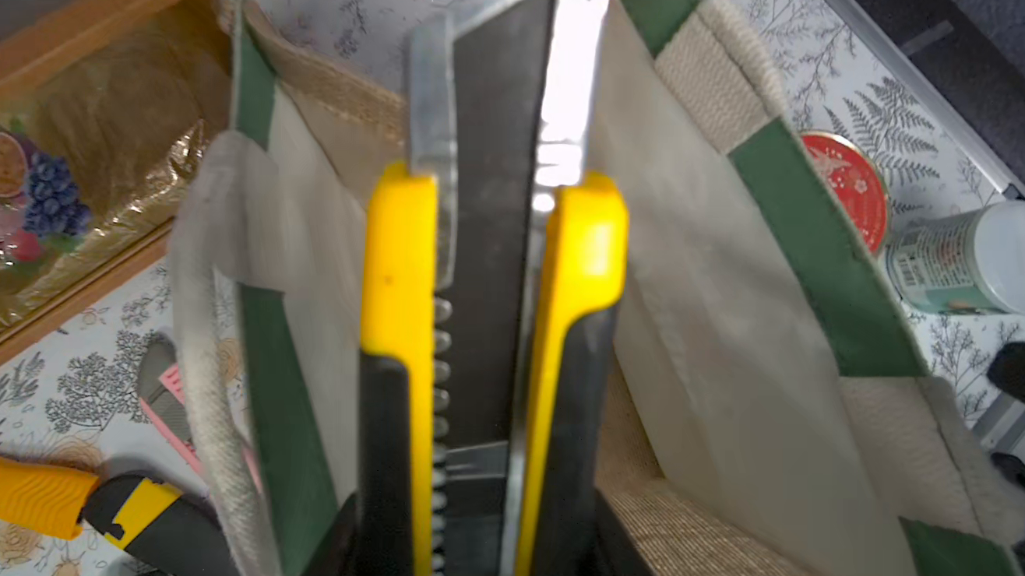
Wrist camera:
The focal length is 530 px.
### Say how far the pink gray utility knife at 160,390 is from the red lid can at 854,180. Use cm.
48.9

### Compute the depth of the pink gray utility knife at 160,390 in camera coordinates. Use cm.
33.2

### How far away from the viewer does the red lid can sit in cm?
37.4

